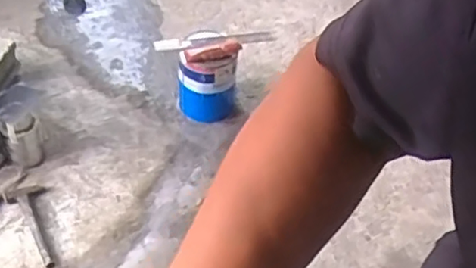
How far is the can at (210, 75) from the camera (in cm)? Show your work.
Edges: (206, 32), (206, 124)
Actual size ≈ 25.6 cm
Size in the image = 124 - 32 = 92 px
Focal length ≈ 600 px
Depth = focal length × actual size / size in the image = 600 × 25.6 / 92 = 167.0 cm
